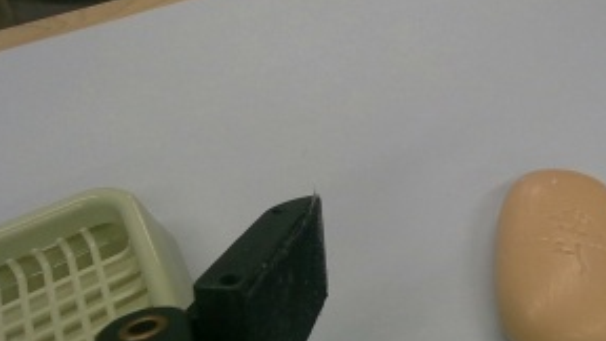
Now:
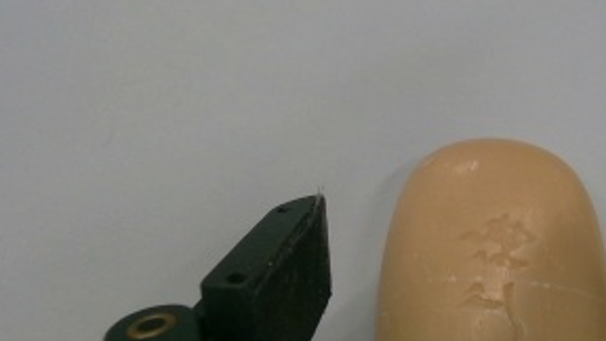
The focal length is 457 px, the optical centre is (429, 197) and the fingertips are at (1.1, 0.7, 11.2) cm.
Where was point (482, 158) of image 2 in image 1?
[558, 178]
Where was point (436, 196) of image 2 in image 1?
[527, 201]
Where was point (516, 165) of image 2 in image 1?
[576, 185]
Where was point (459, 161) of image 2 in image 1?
[540, 181]
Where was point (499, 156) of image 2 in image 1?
[566, 179]
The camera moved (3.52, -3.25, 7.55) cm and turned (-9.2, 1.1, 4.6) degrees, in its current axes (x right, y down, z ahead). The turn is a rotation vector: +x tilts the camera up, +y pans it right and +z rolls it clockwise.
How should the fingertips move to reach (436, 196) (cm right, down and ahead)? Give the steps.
Match in image 1: (527, 201)
Lens distortion: small
Corrected for the turn = (527, 201) rotated by (9.2, -1.1, -4.6) degrees = (516, 120)
Disparity in x = 516 − 436 = 80 px
Pixels from centre = 516 − 429 = 87 px
Depth = (focal length × move right − pixels from centre × move ahead) / disparity = (457 × 3.52 − 87 × 7.55) / 80 = (1608.64 − 656.85) / 80 = 951.79 / 80 = 11.9 cm
Right of the camera = (x − centre x) × depth / focal length = (436 − 429) × 11.9 / 457 = 0.2 cm
Down from the camera = (y − centre y) × depth / focal length = (196 − 197) × 11.9 / 457 = 0.0 cm
From the fingertips = (right, down, depth) − fingertips = (0.2, 0.0, 11.9) − (1.1, 0.7, 11.2) = (-0.9, -0.7, 0.7) cm
Between the fingers? maybe
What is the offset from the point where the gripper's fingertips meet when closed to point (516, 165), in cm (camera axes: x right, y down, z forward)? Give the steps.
Match in image 1: (576, 185)
Lens distortion: small
Corrected for the turn = (576, 185) rotated by (9.2, -1.1, -4.6) degrees = (565, 99)
Disparity in y = 99 − 165 = -66 px
Pixels from centre = 99 − 197 = -98 px
Depth = (focal length × move down − pixels from centre × move ahead) / disparity = (457 × (-3.25) − (-98) × 7.55) / (-66) = (-1485.25 − (-739.9)) / (-66) = -745.35 / (-66) = 11.3 cm
Right of the camera = (x − centre x) × depth / focal length = (516 − 429) × 11.3 / 457 = 2.2 cm
Down from the camera = (y − centre y) × depth / focal length = (165 − 197) × 11.3 / 457 = -0.8 cm
From the fingertips = (right, down, depth) − fingertips = (2.2, -0.8, 11.3) − (1.1, 0.7, 11.2) = (1.1, -1.5, 0.1) cm
Between the fingers? maybe
